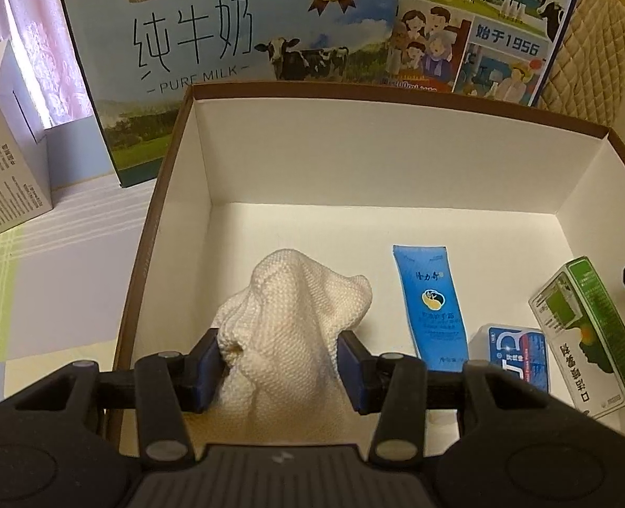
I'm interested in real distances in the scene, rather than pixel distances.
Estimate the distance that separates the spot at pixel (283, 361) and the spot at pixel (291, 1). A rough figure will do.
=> 260 mm
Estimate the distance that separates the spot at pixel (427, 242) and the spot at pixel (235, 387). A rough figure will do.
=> 228 mm
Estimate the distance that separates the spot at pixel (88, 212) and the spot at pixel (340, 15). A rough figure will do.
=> 277 mm
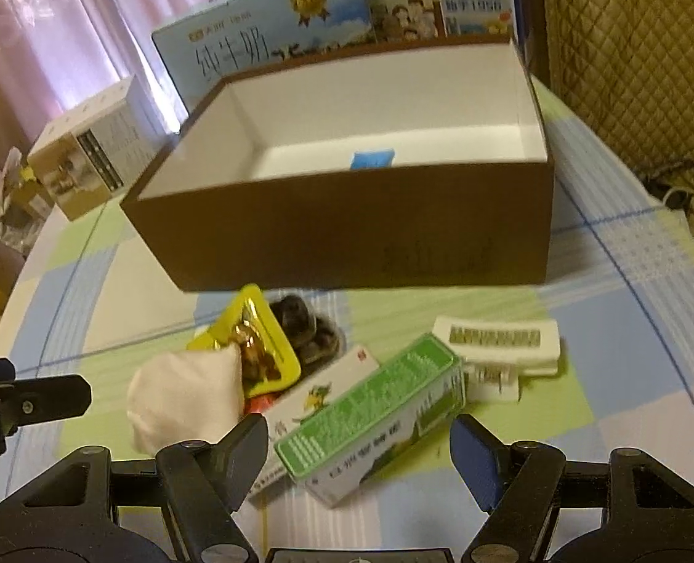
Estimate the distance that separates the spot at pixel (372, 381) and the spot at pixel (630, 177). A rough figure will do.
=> 341 mm
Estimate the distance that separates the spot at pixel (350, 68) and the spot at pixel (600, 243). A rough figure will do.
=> 320 mm
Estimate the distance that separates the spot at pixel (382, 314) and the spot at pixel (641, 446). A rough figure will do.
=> 216 mm
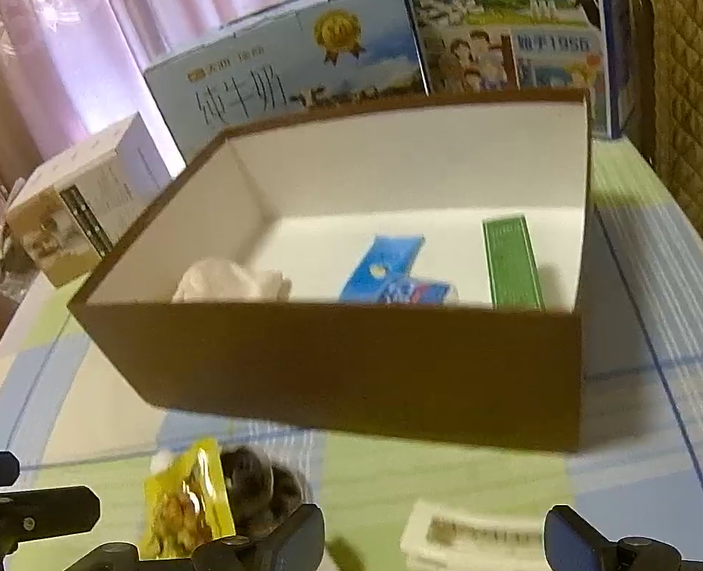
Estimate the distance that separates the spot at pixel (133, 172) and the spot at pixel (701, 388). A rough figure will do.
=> 610 mm
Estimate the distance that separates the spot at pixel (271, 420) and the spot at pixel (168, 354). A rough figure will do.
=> 86 mm
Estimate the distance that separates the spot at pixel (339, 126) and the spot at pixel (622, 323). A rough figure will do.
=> 288 mm
